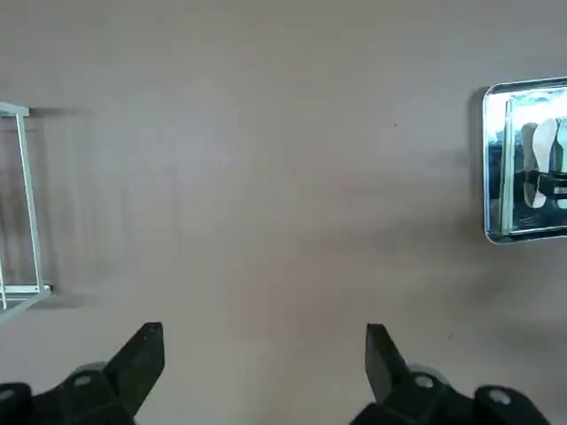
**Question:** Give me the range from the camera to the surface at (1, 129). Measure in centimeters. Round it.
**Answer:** That's 55 centimeters.

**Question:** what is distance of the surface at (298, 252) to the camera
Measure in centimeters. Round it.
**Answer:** That's 60 centimeters.

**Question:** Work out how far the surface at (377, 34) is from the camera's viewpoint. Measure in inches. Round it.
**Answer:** 21 inches or so.

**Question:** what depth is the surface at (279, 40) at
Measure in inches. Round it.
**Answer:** Estimated at 21 inches.

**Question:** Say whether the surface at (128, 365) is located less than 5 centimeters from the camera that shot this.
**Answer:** Nope

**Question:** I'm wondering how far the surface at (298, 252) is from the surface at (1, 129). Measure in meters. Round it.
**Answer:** Just about 0.52 meters.

